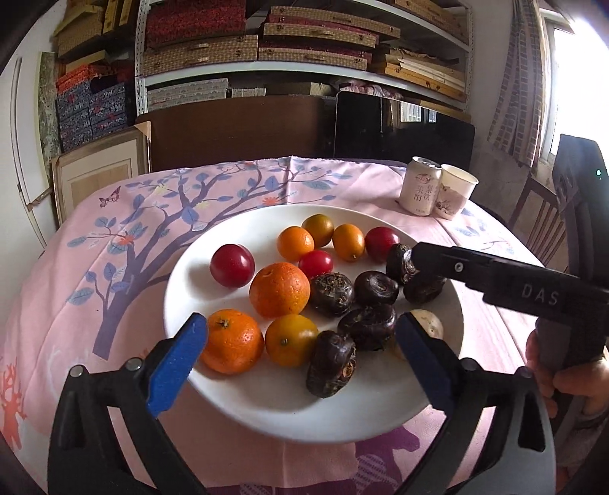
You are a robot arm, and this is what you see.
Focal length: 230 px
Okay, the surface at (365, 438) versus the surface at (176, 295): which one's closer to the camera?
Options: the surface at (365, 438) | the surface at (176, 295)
the surface at (365, 438)
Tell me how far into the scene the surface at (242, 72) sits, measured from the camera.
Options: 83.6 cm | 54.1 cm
83.6 cm
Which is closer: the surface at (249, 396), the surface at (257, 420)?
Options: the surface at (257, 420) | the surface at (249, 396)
the surface at (257, 420)
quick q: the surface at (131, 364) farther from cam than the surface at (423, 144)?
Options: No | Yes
No
